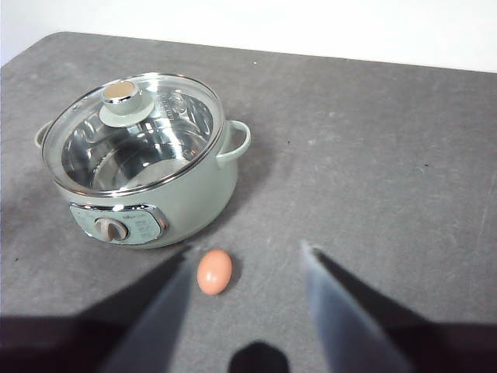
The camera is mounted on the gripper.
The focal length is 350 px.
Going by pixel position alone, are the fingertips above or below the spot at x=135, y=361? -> The fingertips appear above the spot at x=135, y=361 in the image.
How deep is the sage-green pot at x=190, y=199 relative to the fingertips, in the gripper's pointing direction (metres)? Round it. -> The sage-green pot at x=190, y=199: 0.28 metres.
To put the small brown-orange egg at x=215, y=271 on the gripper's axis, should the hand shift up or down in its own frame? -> Shift down.
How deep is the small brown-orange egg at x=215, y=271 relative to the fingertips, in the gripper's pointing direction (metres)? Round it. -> The small brown-orange egg at x=215, y=271: 0.25 metres.
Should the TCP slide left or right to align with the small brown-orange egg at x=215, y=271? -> Confirmed: left.
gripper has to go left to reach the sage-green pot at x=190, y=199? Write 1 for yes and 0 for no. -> 1
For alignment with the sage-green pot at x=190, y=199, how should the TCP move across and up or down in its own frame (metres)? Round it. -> Move the gripper 0.08 metres to the left and 0.10 metres down.
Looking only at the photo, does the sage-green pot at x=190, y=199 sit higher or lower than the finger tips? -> In the photo, the sage-green pot at x=190, y=199 appears higher than the finger tips.
